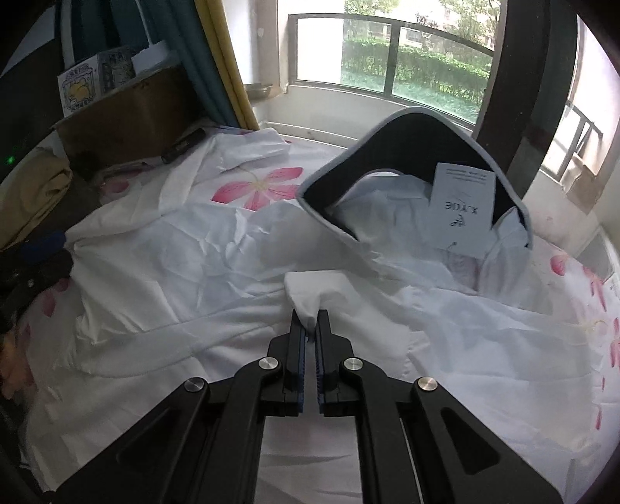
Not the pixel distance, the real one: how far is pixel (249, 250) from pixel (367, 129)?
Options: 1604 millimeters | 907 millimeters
1604 millimeters
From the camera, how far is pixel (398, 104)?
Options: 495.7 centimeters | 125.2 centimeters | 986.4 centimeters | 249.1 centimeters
125.2 centimeters
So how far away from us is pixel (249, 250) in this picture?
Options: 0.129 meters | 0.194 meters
0.194 meters
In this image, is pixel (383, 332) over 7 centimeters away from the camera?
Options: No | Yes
Yes
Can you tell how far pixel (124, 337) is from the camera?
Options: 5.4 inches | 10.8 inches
5.4 inches
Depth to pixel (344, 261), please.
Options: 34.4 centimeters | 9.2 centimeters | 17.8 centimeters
17.8 centimeters
